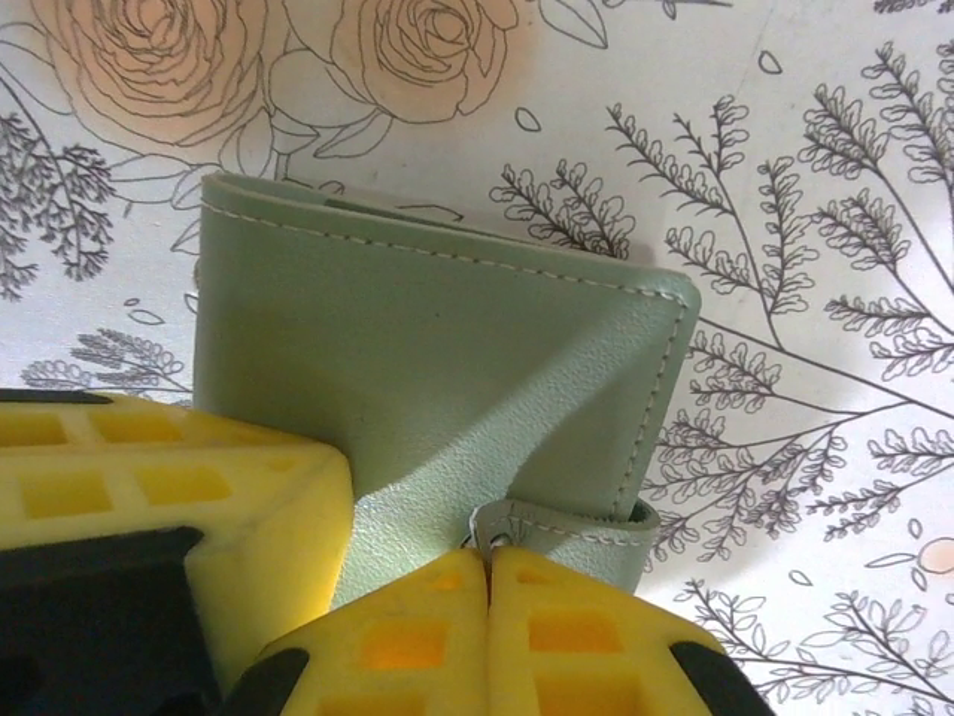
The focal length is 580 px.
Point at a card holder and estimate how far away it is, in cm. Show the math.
Position in the image: (488, 376)
Opposite edges: (195, 371), (651, 457)
Apparent size = sqrt((651 - 195)**2 + (457 - 371)**2) = 464 px
Actual size ~ 7.4 cm
Distance from the camera = focal length * actual size / apparent size = 580 * 7.4 / 464 = 9.2 cm
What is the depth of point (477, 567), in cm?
8.4
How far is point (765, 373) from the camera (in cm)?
10.5
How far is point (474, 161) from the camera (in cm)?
9.4
